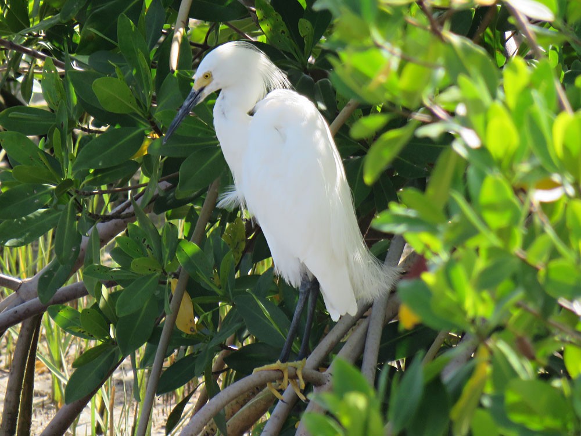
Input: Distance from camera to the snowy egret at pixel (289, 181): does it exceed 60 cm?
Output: Yes
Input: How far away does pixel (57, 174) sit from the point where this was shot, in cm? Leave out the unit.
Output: 108.2
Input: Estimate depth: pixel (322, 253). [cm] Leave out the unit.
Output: 122.7
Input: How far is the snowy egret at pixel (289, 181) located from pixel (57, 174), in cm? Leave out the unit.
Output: 28.0
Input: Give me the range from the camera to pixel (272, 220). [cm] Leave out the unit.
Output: 123.8
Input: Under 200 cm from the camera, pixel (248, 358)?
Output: Yes
